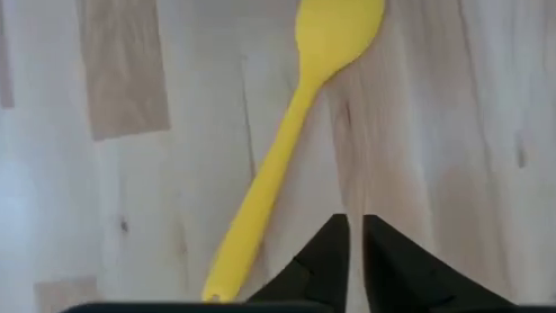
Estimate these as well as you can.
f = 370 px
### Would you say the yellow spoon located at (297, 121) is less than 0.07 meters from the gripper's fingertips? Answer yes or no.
No

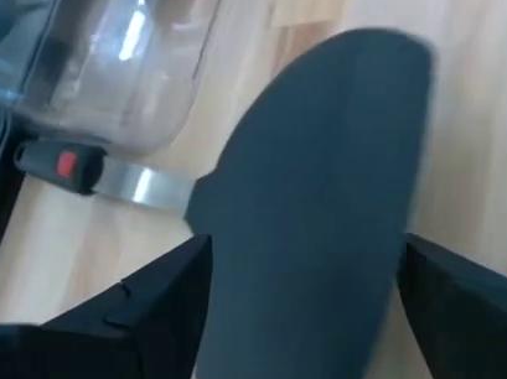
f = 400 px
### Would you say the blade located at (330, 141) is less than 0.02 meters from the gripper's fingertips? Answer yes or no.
No

